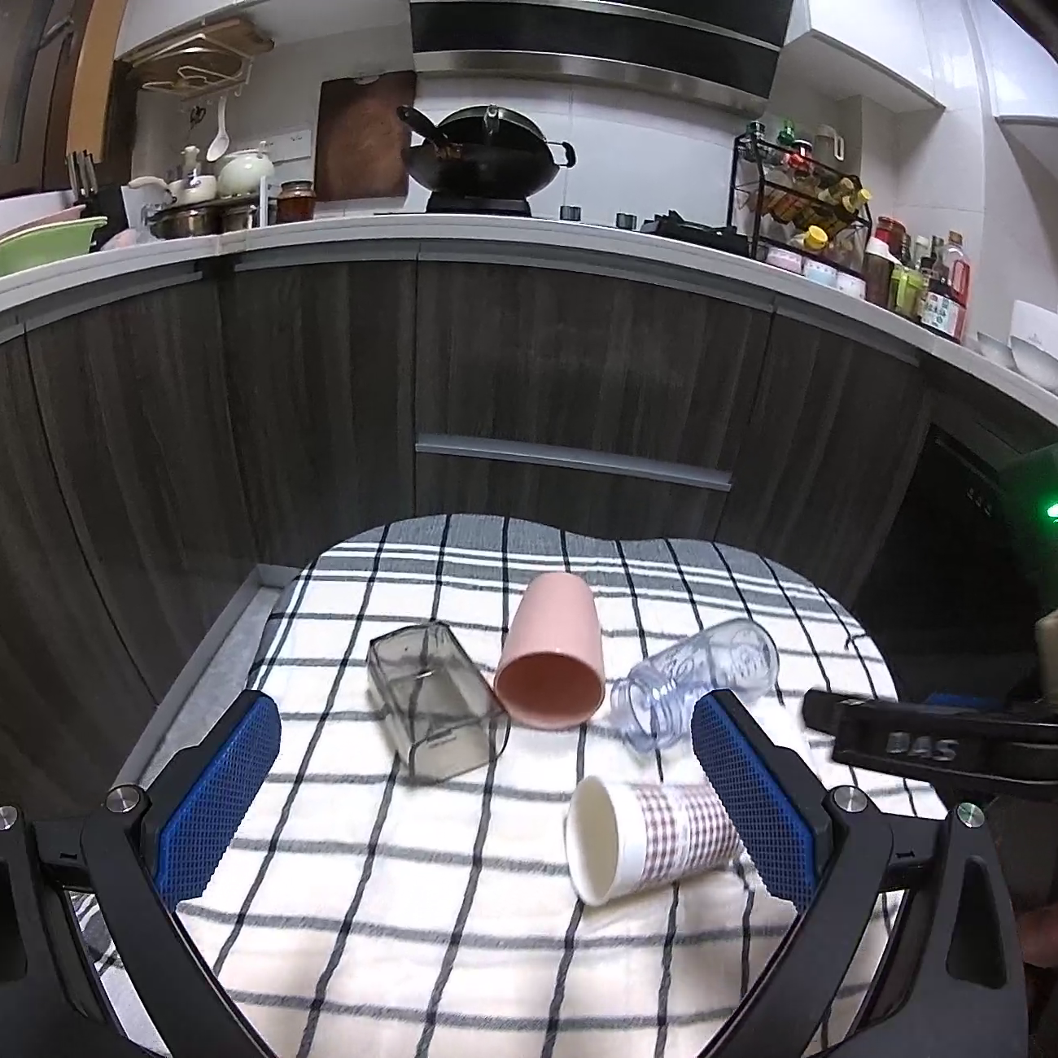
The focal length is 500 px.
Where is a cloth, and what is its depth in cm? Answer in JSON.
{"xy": [371, 912], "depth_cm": 21.6}
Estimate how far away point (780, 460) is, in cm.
81.1
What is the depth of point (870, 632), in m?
0.852
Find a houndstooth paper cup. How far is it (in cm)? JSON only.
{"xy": [629, 835], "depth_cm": 20.6}
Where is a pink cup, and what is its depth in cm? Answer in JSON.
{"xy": [548, 684], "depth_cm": 33.3}
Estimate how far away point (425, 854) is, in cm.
25.1
